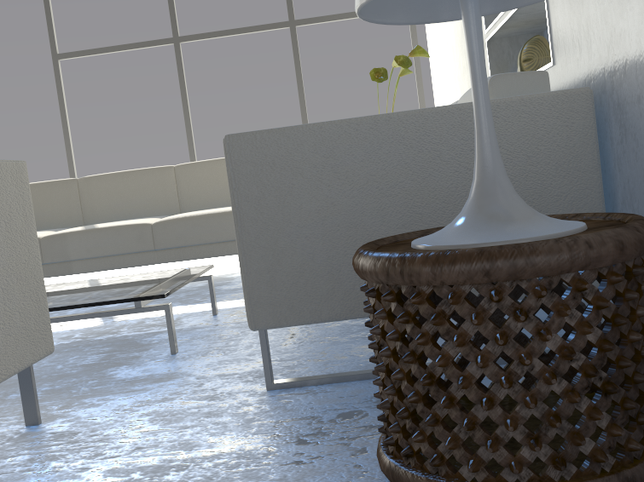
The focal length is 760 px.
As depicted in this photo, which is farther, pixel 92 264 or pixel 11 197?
pixel 92 264

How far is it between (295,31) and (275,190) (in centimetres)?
472

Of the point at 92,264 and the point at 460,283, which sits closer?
the point at 460,283

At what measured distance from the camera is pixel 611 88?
1565 mm

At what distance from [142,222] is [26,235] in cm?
211

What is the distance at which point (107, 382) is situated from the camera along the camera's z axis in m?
2.03

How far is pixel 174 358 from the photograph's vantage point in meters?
2.22

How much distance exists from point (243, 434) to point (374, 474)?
358mm

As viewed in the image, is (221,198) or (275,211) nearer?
(275,211)

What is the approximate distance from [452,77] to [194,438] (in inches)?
118

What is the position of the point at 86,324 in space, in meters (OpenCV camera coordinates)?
(-0.97, 0.34, 3.11)

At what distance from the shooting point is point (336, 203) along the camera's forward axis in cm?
165

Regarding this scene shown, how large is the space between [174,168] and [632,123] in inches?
125

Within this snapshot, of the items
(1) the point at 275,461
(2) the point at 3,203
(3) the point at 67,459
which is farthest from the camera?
(2) the point at 3,203

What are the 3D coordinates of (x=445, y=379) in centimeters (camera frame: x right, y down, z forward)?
(22, 25, 138)

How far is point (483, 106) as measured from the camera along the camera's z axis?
1141 millimetres

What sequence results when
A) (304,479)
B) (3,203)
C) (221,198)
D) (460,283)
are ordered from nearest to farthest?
(460,283), (304,479), (3,203), (221,198)

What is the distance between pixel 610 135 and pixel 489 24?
1402 mm

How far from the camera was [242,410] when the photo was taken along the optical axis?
1.62 meters

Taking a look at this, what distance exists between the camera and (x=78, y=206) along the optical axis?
171 inches

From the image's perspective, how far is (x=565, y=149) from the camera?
161 cm

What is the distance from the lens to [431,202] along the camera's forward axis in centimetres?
163

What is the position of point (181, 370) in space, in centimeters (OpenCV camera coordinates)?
(-38, 35, 207)
